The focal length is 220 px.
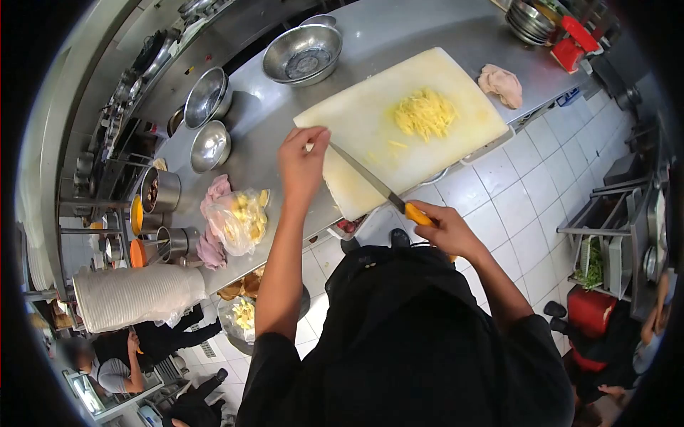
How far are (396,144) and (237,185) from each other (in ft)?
1.542

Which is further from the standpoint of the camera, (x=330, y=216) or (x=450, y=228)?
(x=330, y=216)

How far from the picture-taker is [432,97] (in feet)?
1.375

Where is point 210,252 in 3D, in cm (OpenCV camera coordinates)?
(-41.6, 10.5, 55.8)

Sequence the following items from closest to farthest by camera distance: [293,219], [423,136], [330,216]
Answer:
[293,219] → [423,136] → [330,216]

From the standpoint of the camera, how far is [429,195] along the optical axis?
50.72 inches

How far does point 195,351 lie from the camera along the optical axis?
1.635 metres

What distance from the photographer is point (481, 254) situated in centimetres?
31.3

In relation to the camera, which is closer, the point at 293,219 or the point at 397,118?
the point at 293,219

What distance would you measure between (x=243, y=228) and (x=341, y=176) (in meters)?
0.261

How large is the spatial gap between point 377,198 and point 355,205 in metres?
0.050

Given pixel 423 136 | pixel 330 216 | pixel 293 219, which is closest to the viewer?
pixel 293 219

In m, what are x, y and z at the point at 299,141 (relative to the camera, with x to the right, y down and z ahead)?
(-0.073, -0.115, 0.311)

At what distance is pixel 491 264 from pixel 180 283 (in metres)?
0.773

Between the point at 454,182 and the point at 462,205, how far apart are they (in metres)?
0.160

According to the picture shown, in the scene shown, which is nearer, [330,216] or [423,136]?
[423,136]

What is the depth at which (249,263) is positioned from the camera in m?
0.560

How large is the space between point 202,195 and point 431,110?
0.746m

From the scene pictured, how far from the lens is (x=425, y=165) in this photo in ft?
1.469

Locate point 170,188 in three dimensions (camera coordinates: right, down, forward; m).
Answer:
(-0.665, -0.106, 0.611)

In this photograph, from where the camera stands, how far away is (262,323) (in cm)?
30.4

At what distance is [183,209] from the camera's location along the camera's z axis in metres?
0.632

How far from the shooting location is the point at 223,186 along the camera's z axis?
562 millimetres
